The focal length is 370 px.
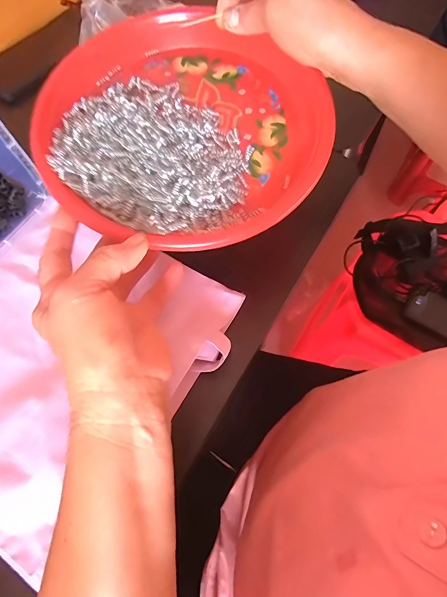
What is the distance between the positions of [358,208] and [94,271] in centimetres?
127.0

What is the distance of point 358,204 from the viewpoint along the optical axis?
131.0 centimetres

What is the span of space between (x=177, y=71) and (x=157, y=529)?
1.199 ft

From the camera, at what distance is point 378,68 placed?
0.280m

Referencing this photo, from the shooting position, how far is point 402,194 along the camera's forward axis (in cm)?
124.5

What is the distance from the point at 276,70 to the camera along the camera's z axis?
336 mm

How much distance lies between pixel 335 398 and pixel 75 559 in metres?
0.222

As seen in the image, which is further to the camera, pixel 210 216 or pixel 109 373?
pixel 210 216

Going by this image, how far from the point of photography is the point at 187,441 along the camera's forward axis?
52.6cm

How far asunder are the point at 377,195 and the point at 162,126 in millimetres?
1139

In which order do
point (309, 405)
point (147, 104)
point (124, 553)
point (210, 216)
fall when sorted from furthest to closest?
point (309, 405), point (147, 104), point (210, 216), point (124, 553)

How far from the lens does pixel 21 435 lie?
0.948ft

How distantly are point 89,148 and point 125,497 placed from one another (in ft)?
0.832

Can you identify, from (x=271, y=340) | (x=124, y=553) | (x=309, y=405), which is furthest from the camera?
(x=271, y=340)

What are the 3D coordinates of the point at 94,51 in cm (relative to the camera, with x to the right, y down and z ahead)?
(-11.7, -22.3, 33.2)

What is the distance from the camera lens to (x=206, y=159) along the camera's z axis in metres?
0.304

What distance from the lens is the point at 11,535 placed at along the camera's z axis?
26.4cm

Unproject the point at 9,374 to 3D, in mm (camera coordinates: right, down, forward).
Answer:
(-183, 65, 320)

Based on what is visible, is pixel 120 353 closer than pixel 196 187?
Yes

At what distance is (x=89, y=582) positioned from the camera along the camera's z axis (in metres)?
0.182

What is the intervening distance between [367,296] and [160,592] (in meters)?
0.545

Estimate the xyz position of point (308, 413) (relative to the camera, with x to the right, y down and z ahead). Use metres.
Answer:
(0.081, 0.109, 0.358)
